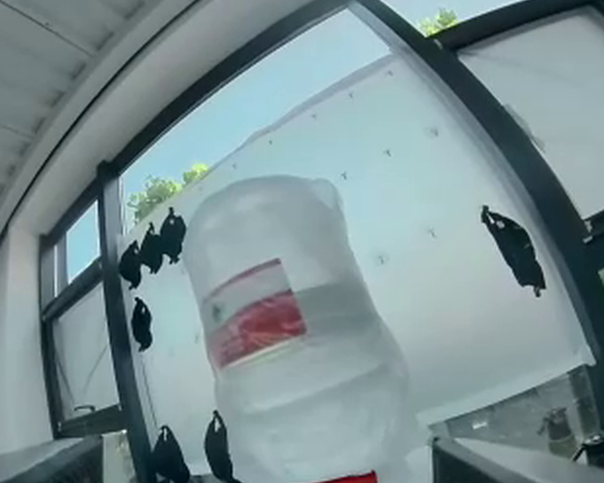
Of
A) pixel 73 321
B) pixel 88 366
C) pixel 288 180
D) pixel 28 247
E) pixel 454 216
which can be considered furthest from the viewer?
pixel 28 247

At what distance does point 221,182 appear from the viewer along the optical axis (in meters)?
1.34

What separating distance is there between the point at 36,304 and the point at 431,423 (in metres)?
2.64

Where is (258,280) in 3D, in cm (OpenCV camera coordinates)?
(-5.3, 4.7, 35.9)

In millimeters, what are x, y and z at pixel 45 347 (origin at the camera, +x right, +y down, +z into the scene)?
(-1876, 703, 1584)

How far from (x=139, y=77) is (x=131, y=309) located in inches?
49.93

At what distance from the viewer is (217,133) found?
1.48 m

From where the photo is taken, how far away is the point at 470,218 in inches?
34.70

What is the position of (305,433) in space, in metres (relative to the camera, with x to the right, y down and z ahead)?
(0.010, 0.210, 0.284)

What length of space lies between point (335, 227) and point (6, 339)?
94.41 inches

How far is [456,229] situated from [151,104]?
169.9 centimetres

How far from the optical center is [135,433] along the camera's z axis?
40.52 inches

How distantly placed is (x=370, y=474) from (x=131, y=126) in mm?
2042

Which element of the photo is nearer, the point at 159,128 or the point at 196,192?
the point at 196,192

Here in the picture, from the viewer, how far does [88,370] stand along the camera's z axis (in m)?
1.36

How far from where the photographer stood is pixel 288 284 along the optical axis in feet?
1.16

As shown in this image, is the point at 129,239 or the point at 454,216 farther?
the point at 129,239

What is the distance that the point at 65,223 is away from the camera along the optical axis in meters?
1.96

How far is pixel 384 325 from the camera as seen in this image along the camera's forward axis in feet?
1.20

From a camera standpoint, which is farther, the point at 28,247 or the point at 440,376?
the point at 28,247

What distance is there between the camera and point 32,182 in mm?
1703

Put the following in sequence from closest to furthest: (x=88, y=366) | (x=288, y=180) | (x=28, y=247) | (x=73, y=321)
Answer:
(x=288, y=180), (x=88, y=366), (x=73, y=321), (x=28, y=247)

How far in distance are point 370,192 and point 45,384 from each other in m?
2.39
